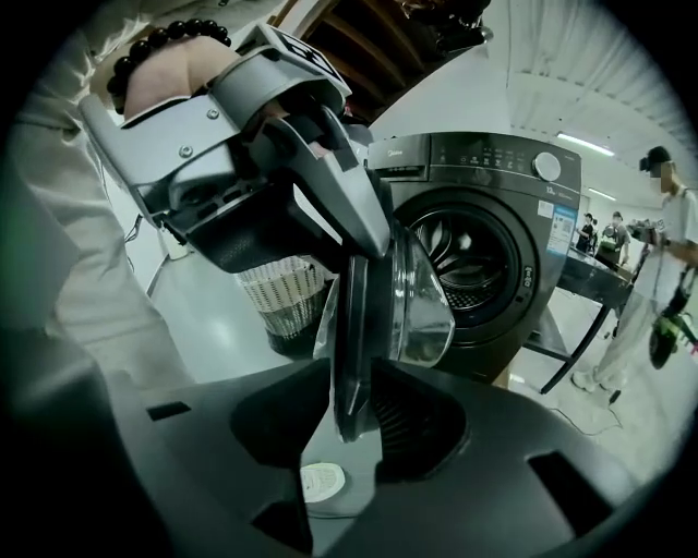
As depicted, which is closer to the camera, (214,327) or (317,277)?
(317,277)

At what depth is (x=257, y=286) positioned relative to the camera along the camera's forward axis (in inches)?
22.10

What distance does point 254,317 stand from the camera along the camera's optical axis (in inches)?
38.51

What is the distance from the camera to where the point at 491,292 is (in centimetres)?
40.1

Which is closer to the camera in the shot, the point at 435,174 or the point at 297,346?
the point at 435,174

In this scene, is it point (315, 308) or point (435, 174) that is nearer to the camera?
point (435, 174)

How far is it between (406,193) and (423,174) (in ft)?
0.231

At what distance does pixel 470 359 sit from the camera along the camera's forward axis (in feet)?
1.359

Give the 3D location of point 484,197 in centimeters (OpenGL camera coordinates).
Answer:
(31.9, 19.2, -30.3)

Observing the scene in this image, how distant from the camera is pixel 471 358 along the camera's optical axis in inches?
16.23

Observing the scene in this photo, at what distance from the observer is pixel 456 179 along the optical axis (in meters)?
0.327

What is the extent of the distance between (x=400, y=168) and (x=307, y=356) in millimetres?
854

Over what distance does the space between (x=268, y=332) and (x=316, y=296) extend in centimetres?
28.9

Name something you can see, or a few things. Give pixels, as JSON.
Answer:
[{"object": "dark washing machine", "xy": [513, 184]}]

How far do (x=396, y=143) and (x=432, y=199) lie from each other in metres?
0.197

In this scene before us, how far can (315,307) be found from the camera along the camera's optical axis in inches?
29.93

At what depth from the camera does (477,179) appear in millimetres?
295

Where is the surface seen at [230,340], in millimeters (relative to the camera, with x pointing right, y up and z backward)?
(-696, -362, -815)
